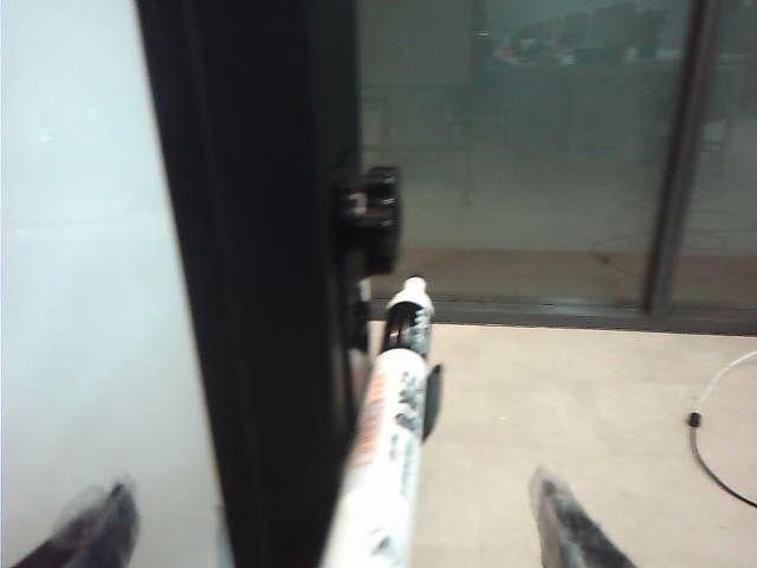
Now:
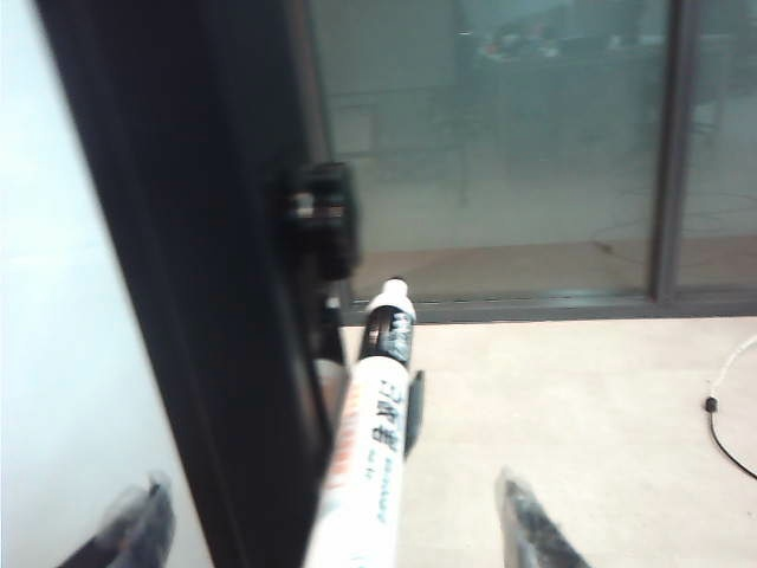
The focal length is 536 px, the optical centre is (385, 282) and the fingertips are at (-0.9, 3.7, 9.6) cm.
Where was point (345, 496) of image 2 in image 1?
[371, 473]
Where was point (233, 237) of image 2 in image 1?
[295, 230]
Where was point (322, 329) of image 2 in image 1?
[356, 320]
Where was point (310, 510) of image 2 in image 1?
[334, 487]
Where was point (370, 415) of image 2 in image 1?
[394, 403]
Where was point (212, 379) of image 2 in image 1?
[256, 359]
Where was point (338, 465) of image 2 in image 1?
[364, 446]
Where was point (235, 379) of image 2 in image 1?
[279, 360]
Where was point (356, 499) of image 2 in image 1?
[381, 477]
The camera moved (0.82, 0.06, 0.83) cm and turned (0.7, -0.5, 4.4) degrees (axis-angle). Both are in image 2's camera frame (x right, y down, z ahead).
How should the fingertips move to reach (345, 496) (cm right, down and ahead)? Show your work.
Match in image 1: (371, 473)
Lens distortion: small
Without the rotation = (371, 473) rotated by (-0.7, 0.5, -4.4) degrees = (391, 481)
Disparity in x = 391 - 345 = 46 px
Pixels from centre = 391 - 385 = 6 px
Depth = (focal length · move right - pixels from centre · move ahead) / disparity = (536 · 0.82 - 6 · 0.83) / 46 = (439.52 - 4.98) / 46 = 434.54 / 46 = 9.4 cm
Right of the camera = (x - centre x) · depth / focal length = (345 - 385) · 9.4 / 536 = -0.7 cm
Down from the camera = (y - centre y) · depth / focal length = (496 - 282) · 9.4 / 536 = 3.8 cm
Offset = (right, down, depth) - fingertips = (-0.7, 3.8, 9.4) - (-0.9, 3.7, 9.6) = (0.2, 0.1, -0.2) cm
If I closed now, would that point be between the fingertips? yes
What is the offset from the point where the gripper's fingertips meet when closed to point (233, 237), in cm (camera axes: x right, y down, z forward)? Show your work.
Match in image 1: (295, 230)
Lens distortion: small
Without the rotation = (295, 230) rotated by (-0.7, 0.5, -4.4) degrees = (296, 244)
Disparity in x = 296 - 233 = 63 px
Pixels from centre = 296 - 385 = -89 px
Depth = (focal length · move right - pixels from centre · move ahead) / disparity = (536 · 0.82 - (-89) · 0.83) / 63 = (439.52 - (-73.87)) / 63 = 513.39 / 63 = 8.1 cm
Right of the camera = (x - centre x) · depth / focal length = (233 - 385) · 8.1 / 536 = -2.3 cm
Down from the camera = (y - centre y) · depth / focal length = (237 - 282) · 8.1 / 536 = -0.7 cm
Offset = (right, down, depth) - fingertips = (-2.3, -0.7, 8.1) - (-0.9, 3.7, 9.6) = (-1.4, -4.4, -1.5) cm
If I closed now, would that point be between the fingertips? no
